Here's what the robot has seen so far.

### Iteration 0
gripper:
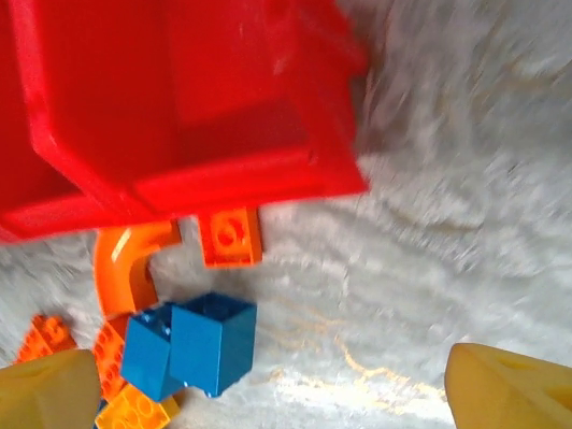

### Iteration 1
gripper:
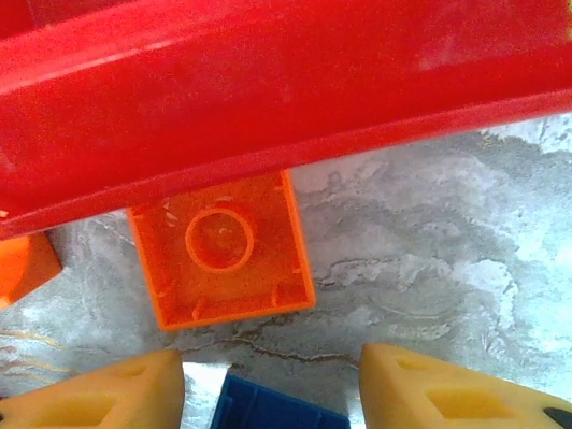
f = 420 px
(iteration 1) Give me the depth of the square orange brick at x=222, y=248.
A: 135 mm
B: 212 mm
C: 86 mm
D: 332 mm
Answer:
C
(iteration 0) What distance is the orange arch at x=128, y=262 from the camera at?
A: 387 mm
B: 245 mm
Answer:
B

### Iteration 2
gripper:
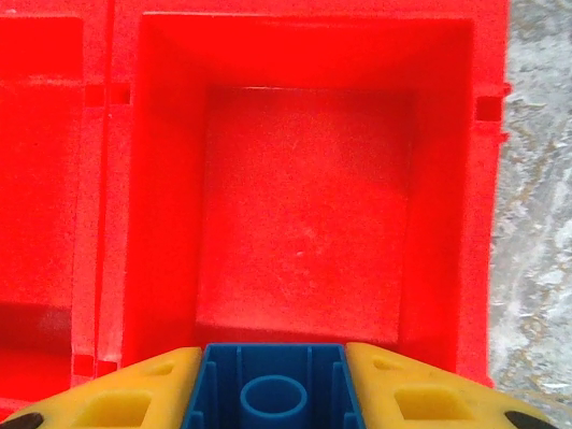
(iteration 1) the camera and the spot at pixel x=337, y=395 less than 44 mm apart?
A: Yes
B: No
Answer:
B
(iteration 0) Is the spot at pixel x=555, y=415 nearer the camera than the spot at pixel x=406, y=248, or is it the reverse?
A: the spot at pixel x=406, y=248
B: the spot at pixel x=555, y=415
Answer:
B

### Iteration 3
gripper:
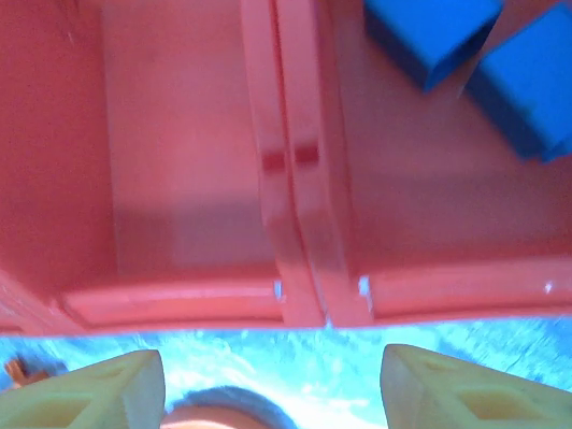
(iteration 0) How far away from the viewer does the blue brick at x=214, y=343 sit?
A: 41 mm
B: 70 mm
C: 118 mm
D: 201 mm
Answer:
D
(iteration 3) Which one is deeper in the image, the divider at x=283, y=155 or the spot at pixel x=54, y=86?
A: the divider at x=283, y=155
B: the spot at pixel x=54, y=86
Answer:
B
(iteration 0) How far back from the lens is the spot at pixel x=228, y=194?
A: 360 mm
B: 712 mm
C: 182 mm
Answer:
C
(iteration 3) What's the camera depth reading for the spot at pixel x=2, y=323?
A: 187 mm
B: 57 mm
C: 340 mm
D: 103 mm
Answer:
A
